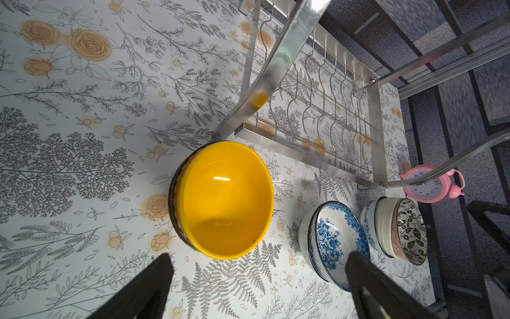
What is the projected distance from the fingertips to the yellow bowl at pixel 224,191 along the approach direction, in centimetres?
12.4
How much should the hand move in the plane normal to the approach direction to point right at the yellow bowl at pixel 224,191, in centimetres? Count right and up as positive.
-4.2, -4.9
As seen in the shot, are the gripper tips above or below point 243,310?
above
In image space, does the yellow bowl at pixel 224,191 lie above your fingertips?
yes
